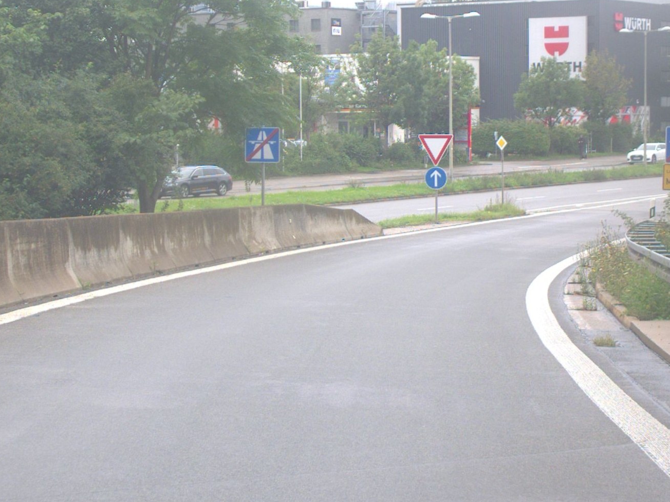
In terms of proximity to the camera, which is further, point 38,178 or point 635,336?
point 38,178

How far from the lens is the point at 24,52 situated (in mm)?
32996

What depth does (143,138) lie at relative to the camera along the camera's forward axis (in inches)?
1325

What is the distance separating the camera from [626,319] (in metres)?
20.8

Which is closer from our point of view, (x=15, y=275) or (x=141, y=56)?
(x=15, y=275)

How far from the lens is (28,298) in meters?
20.4

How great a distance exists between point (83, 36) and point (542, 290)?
14295mm

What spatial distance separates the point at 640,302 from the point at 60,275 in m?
7.32

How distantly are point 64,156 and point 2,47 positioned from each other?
11.6 ft

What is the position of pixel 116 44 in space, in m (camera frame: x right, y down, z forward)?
(-4.66, -4.39, 37.53)

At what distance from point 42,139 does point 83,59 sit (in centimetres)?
487

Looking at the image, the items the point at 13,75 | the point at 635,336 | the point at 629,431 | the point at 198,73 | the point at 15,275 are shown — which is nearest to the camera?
the point at 629,431

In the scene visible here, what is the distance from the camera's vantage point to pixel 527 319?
66.7ft

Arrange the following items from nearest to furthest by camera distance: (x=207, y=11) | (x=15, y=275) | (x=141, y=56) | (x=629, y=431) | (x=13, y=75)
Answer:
(x=629, y=431) → (x=15, y=275) → (x=13, y=75) → (x=141, y=56) → (x=207, y=11)

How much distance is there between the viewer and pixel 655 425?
37.6 feet

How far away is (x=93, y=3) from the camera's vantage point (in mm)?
35669

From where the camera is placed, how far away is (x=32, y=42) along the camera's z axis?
111 feet

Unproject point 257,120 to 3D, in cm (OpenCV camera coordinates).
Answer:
(-186, -308, 4181)

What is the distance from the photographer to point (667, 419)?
38.7ft

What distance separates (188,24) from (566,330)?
79.3 ft

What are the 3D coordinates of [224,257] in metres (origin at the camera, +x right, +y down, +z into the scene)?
(-2.03, 0.12, 32.24)

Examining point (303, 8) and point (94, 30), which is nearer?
point (94, 30)

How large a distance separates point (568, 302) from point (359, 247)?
1474 centimetres
